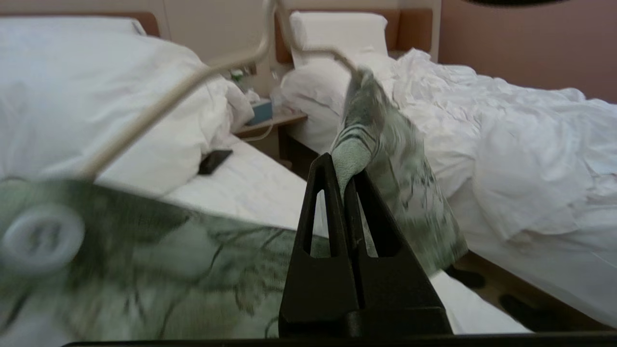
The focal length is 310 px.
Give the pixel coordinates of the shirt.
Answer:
(395, 159)

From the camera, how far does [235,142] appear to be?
1.149m

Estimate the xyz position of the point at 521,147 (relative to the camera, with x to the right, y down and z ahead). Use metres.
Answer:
(0.614, -0.087, 0.900)

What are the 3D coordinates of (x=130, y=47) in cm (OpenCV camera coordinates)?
(-51.4, -37.4, 89.6)

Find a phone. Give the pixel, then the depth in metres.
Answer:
(215,160), 1.004 metres

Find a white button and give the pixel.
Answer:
[41,238]

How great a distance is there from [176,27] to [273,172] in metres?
1.113

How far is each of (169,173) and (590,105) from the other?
1.369m

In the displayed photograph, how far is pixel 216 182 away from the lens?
90.5 cm

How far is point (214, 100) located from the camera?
40.41 inches

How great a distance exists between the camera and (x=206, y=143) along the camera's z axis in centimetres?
91.5

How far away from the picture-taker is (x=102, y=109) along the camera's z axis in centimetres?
72.5

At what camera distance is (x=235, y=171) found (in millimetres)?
960

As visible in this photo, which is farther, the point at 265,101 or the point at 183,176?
the point at 265,101

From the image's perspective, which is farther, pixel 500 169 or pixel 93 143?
pixel 500 169

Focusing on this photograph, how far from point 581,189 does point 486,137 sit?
291 millimetres

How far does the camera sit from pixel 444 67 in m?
1.606

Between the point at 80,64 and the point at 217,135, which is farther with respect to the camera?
the point at 217,135

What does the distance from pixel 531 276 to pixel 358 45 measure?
1.511 m

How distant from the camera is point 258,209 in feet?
2.576
